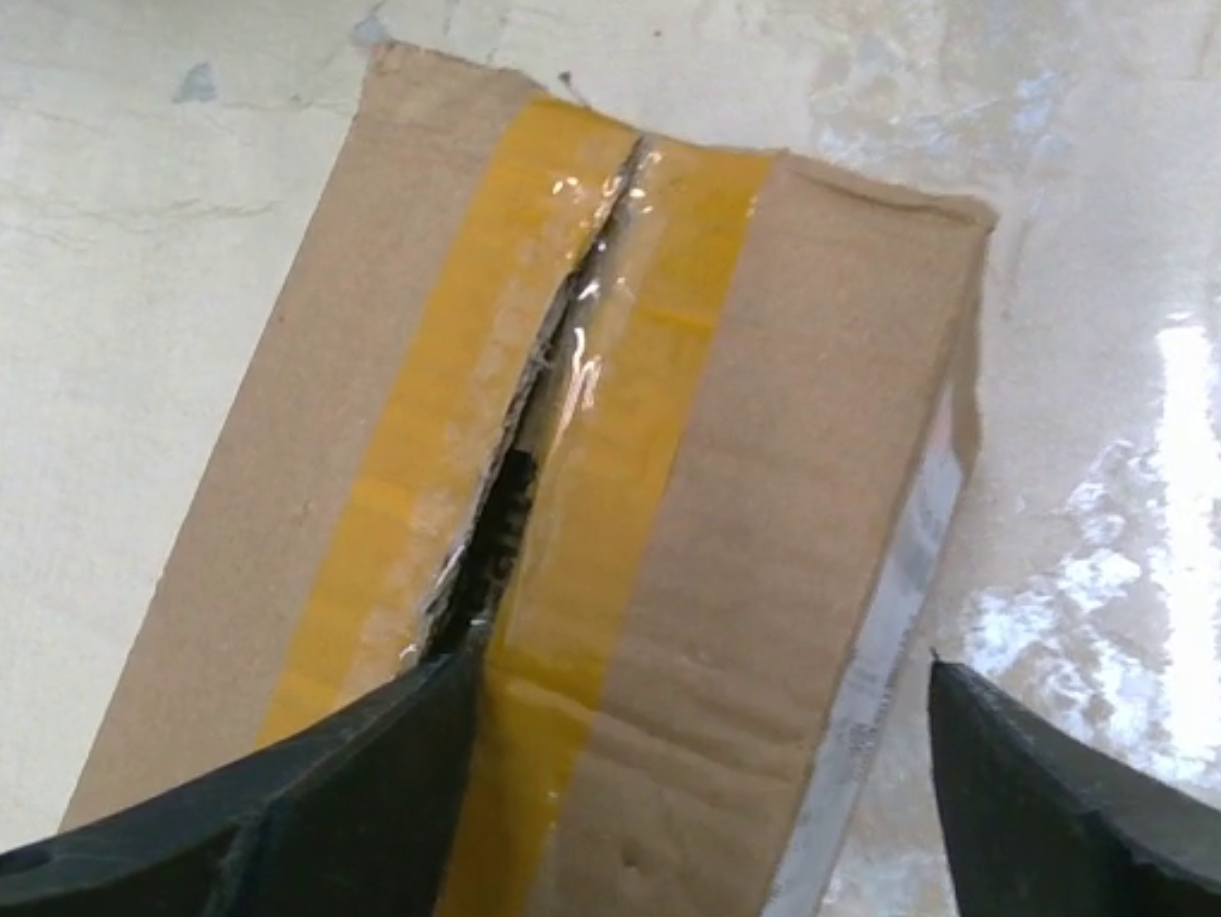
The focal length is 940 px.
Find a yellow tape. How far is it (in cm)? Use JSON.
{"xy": [635, 362], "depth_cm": 14.6}
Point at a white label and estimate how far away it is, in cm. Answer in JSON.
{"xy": [791, 879], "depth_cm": 14.5}
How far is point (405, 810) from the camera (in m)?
0.118
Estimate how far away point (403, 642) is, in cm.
14.2
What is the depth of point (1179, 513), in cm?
26.2
